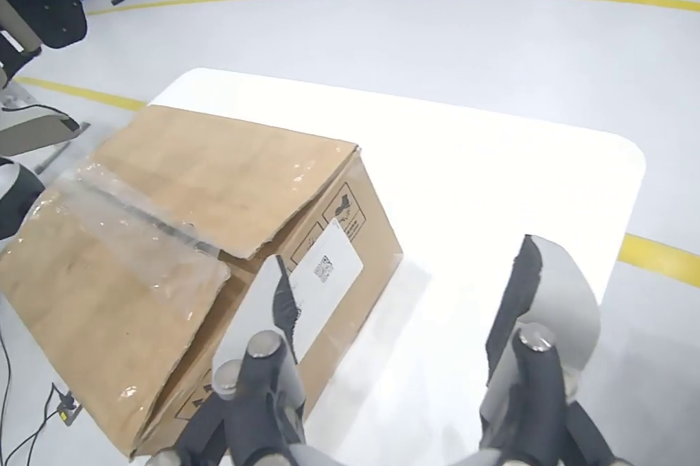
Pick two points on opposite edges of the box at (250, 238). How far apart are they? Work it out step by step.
Real size: about 24.9 cm
Endpoints: (71, 388), (358, 149)
Size in the image = sqrt((358 - 71)^2 + (388 - 149)^2) = 373 px
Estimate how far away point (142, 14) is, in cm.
313.8
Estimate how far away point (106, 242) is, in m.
0.264
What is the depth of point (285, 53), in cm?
196.0
